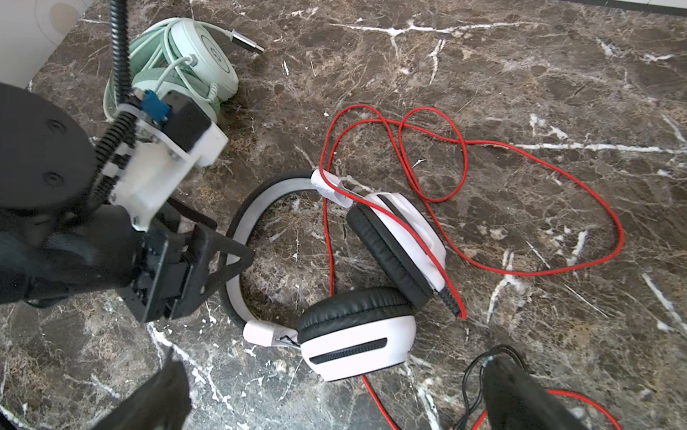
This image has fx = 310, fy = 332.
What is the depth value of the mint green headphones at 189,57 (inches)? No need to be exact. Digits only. 13
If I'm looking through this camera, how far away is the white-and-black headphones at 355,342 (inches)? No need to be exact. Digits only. 9
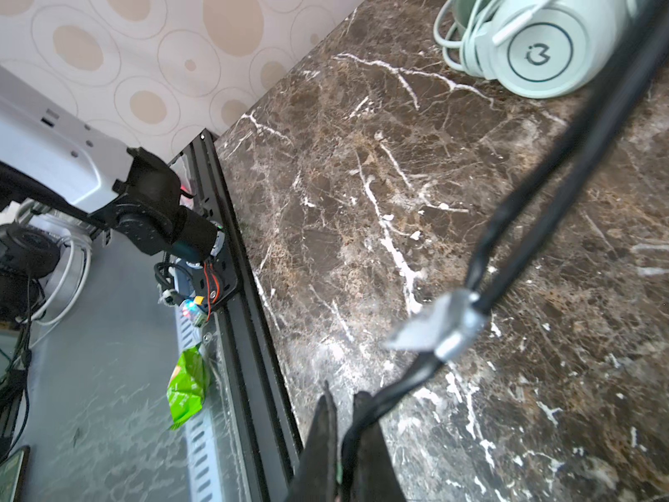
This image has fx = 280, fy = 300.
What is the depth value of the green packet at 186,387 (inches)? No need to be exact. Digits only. 12
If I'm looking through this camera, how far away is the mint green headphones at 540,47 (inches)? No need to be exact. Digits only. 9
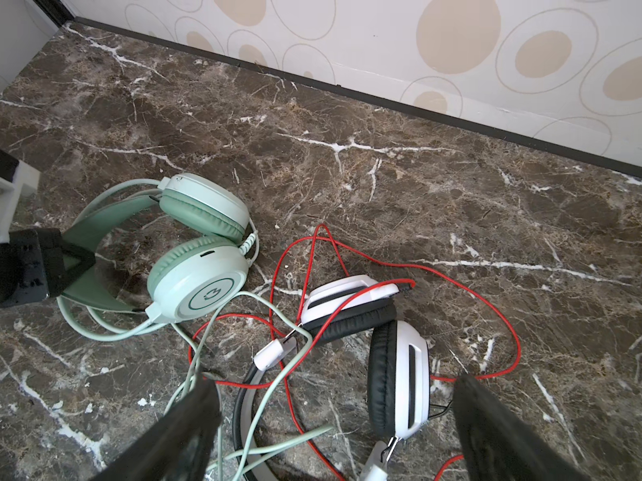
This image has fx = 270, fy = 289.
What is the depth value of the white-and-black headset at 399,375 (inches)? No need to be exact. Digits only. 9
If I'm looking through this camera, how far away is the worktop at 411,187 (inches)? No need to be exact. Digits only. 15
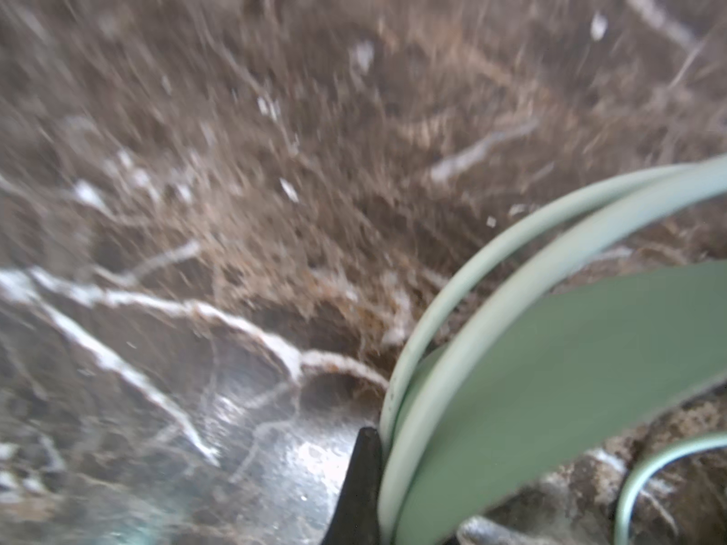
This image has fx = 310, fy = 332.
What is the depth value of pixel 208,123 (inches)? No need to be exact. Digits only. 4
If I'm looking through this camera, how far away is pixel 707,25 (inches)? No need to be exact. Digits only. 4
